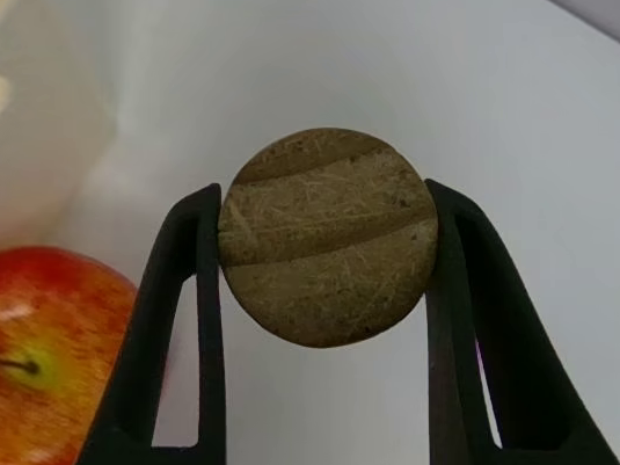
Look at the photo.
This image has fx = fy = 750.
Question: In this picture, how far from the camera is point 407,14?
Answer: 32.0 centimetres

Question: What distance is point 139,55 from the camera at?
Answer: 31.2 centimetres

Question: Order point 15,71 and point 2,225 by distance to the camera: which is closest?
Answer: point 15,71

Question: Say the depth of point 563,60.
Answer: 31.9 centimetres

